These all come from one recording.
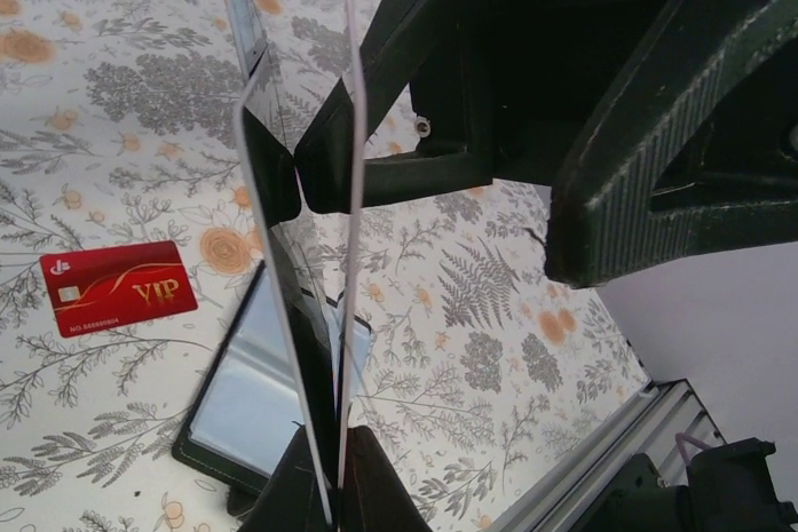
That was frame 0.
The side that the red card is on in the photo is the left.
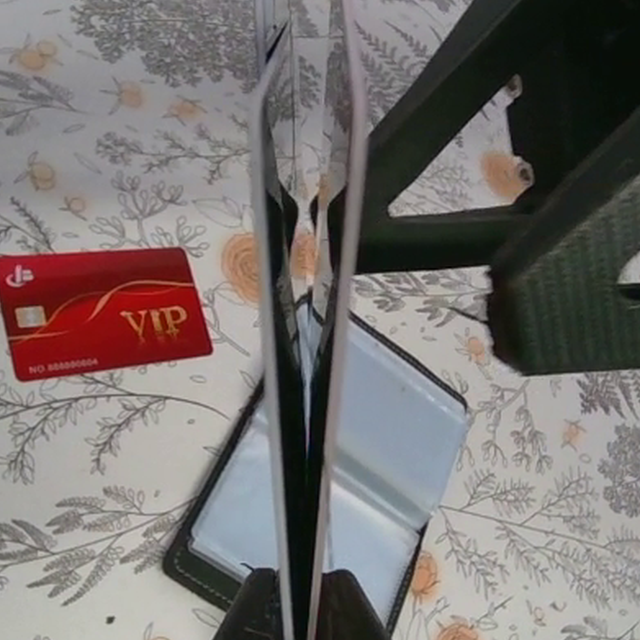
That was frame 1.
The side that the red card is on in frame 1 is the left.
